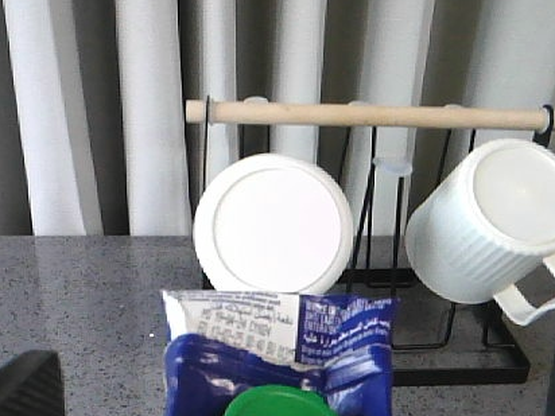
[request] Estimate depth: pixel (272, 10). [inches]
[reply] 19.6 inches
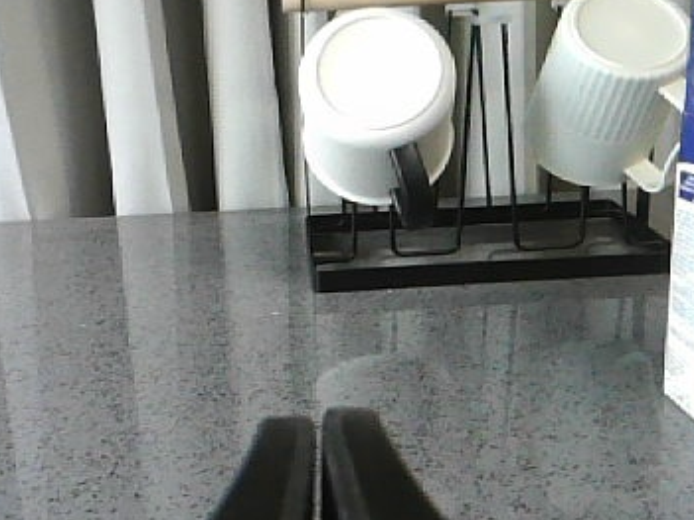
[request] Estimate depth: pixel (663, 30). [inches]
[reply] 21.1 inches
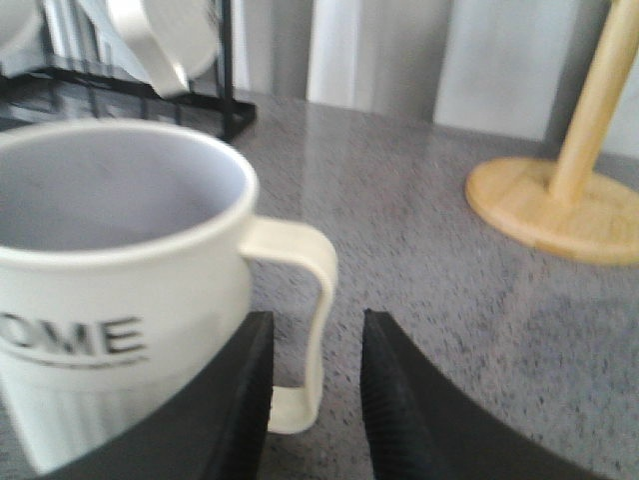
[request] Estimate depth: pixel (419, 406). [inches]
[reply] 2.9 inches
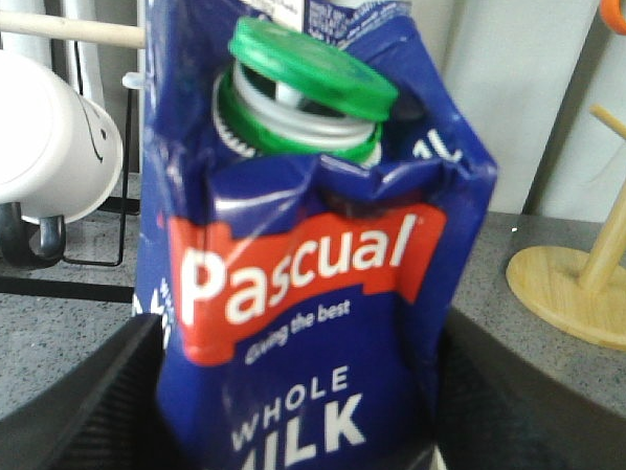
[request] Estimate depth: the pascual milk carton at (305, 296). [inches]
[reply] 3.1 inches
